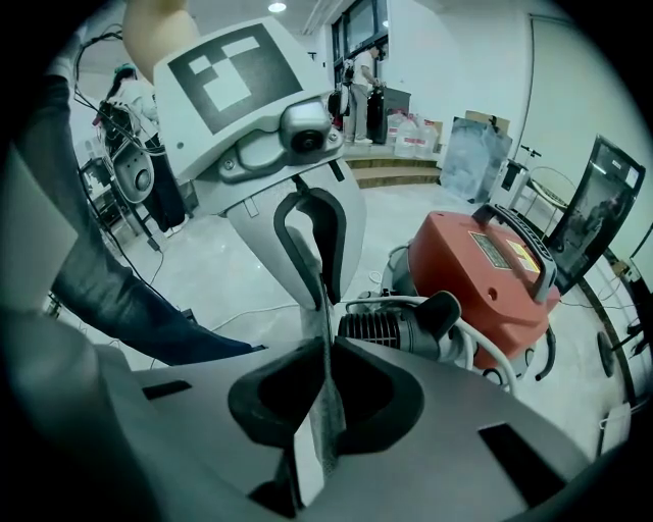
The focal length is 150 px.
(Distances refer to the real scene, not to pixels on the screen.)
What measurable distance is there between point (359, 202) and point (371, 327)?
0.375 ft

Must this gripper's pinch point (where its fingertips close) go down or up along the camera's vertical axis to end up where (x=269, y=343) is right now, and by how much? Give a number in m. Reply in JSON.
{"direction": "down", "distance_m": 0.244}

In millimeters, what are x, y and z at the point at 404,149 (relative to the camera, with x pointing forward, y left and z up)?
(1621, -975, 1485)

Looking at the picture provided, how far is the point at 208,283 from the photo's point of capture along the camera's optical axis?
689 mm

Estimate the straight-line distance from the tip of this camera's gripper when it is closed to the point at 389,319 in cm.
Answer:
7.0

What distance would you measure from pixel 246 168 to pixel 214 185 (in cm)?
3.0

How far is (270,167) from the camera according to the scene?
102mm

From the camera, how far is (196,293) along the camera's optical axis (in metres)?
0.649

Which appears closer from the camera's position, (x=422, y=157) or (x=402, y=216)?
(x=402, y=216)

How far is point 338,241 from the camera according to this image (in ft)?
0.435

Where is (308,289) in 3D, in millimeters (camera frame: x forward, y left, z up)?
(129, 18, -22)

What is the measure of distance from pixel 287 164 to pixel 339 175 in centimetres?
4.4

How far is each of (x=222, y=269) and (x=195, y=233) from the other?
25.17 inches

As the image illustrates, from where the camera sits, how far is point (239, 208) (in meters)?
0.107

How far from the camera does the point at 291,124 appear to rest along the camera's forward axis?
8.9cm

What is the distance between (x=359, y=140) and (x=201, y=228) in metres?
2.440

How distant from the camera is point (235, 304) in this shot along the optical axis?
613 millimetres

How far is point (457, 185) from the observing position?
1.323 meters

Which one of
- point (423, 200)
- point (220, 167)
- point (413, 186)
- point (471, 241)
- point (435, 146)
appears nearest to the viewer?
point (220, 167)

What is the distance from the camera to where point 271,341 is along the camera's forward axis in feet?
1.695

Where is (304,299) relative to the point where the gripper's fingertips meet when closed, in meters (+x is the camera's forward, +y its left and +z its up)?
(0.024, 0.015, 0.021)

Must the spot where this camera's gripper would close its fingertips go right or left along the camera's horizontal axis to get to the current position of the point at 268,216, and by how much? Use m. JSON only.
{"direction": "left", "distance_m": 0.040}

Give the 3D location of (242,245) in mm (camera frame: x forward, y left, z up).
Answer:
(874, 541, 110)

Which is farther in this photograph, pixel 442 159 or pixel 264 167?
pixel 442 159

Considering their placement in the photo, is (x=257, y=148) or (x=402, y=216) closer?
(x=257, y=148)

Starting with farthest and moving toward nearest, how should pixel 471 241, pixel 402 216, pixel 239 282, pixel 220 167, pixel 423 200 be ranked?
pixel 423 200
pixel 402 216
pixel 239 282
pixel 471 241
pixel 220 167

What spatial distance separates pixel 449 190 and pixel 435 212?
6.410 feet
